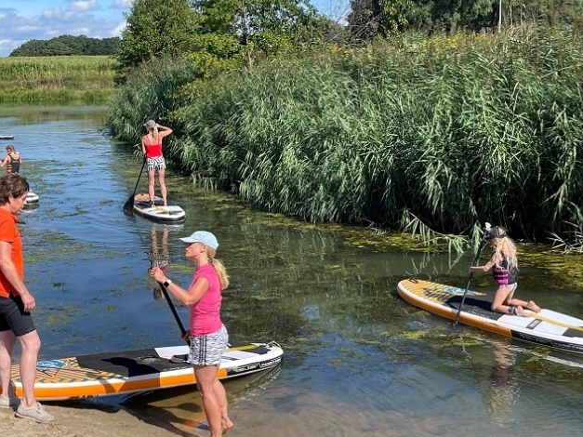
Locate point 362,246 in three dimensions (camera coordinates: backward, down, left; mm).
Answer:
(-12203, 469, -1169)

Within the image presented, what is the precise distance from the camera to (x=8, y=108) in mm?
53978

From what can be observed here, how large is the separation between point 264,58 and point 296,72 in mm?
4614

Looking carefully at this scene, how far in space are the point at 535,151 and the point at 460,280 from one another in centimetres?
251

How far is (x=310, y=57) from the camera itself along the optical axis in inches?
675

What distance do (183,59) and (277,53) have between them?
5.75m

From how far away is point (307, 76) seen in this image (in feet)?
52.4

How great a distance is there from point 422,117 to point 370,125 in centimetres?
105

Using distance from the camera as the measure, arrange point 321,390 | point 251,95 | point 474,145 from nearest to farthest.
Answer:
point 321,390
point 474,145
point 251,95

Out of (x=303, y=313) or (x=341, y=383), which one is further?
(x=303, y=313)

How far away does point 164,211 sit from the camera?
48.2 feet

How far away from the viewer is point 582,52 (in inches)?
459

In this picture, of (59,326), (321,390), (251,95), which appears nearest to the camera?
(321,390)

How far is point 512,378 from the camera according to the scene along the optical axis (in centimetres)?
715

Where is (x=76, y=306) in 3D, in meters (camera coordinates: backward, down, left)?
(-9.14, 1.10, 2.69)

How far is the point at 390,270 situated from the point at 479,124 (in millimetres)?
2862

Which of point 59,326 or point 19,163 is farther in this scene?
point 19,163

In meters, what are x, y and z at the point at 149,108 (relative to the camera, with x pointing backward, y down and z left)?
(-25.57, -3.87, 4.99)

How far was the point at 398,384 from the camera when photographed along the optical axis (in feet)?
22.8

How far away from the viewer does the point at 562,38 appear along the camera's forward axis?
12.1 meters

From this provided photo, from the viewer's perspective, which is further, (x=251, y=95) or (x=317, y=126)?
(x=251, y=95)

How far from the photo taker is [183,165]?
71.0 ft

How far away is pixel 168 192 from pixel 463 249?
347 inches
